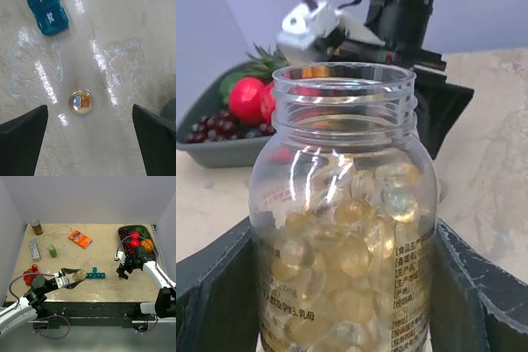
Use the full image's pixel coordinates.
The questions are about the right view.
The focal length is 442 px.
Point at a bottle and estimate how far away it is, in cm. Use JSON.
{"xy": [342, 220], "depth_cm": 10.2}
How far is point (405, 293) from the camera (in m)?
0.110
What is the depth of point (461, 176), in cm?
53.0
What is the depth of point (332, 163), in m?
0.103
